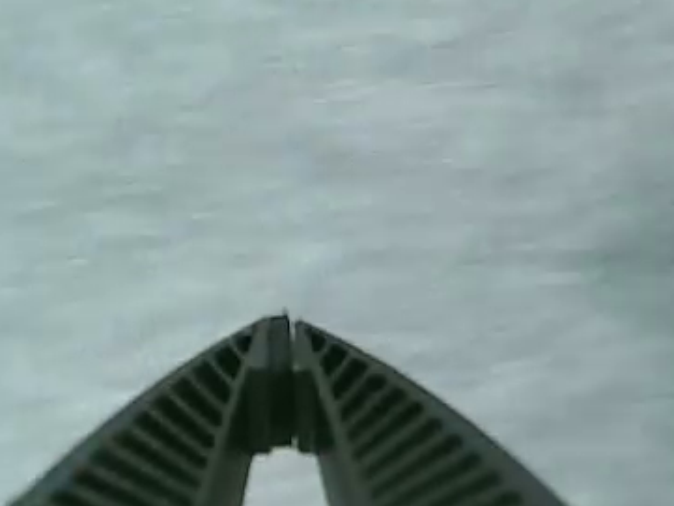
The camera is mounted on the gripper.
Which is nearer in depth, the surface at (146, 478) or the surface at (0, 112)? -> The surface at (146, 478).
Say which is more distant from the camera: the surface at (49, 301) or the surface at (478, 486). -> The surface at (49, 301).
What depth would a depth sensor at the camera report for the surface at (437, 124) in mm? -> About 310 mm.
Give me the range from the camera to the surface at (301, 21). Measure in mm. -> About 335 mm.
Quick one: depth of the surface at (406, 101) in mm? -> About 315 mm.
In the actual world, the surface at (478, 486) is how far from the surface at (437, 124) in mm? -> About 228 mm.
